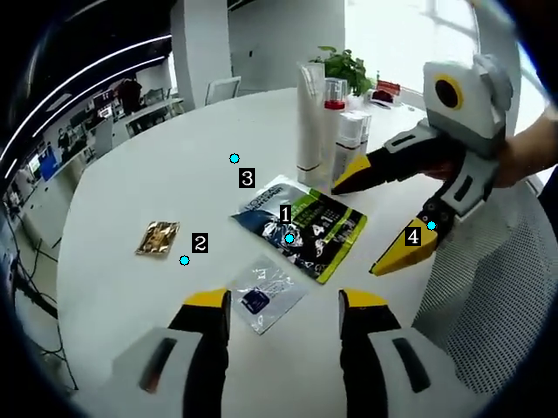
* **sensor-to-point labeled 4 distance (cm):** 8.9
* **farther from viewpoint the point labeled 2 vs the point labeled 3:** point labeled 3
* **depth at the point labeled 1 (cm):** 21.9
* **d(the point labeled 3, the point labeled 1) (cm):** 24.0
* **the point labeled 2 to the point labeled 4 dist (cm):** 24.8
